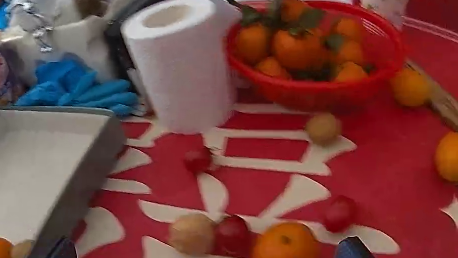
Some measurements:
Input: Could you tell me whether the paper roll would fit into a gap 40 mm wide?
[A] Yes
[B] No
Output: [B] No
Input: how far the paper roll seen at (173, 40) from the long wooden stick seen at (443, 101)
[A] 239 mm
[B] 490 mm
Output: [A] 239 mm
